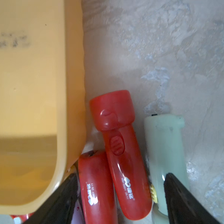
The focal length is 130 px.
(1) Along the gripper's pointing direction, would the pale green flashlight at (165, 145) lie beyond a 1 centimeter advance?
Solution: yes
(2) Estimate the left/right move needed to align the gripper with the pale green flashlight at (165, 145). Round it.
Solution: Roughly 4 centimeters right for the pale green flashlight at (165, 145).
